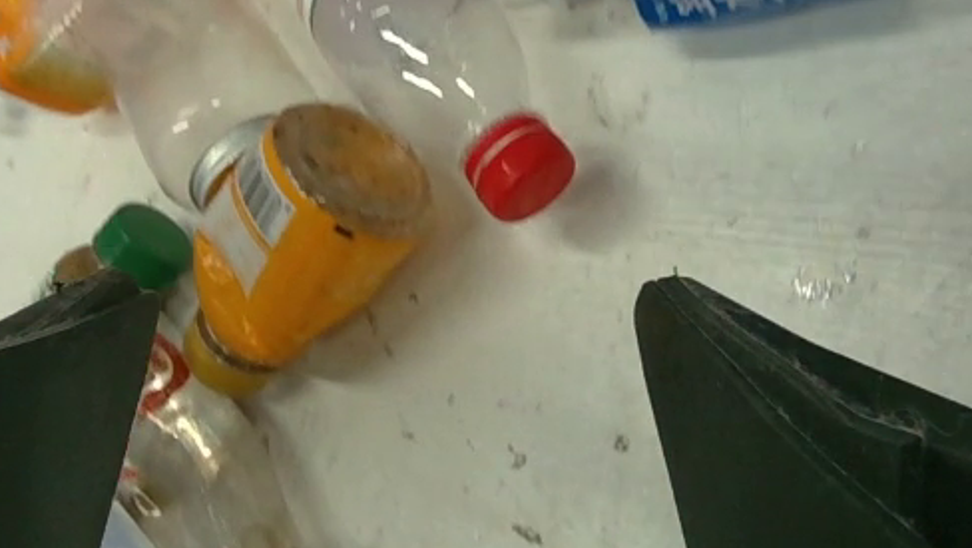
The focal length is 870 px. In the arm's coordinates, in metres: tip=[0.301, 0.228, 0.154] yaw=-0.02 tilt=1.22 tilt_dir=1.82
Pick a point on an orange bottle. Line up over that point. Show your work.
Orange bottle: pixel (319, 212)
Where the gripper would land: (679, 341)
Gap right in the picture ≈ -0.084 m
Gap up in the picture ≈ 0.038 m
Picture right, in the arm's axes = (cos(yaw), sin(yaw)) = (cos(-0.02), sin(-0.02)) = (1.000, -0.020)
Picture up, in the arm's axes = (-sin(yaw), cos(yaw)) = (0.020, 1.000)
Move = gap right * picture right + gap up * picture up = -0.084 * (1.000, -0.020) + 0.038 * (0.020, 1.000) = (-0.083, 0.040) m
New position = tip + move = (0.301, 0.228) + (-0.083, 0.040) = (0.218, 0.268) m
Length of the move = sqrt((-0.083)^2 + 0.040^2) = 0.092 m
Lined up before the move (within 0.02 m)? 0.092 >= 0.02, so no
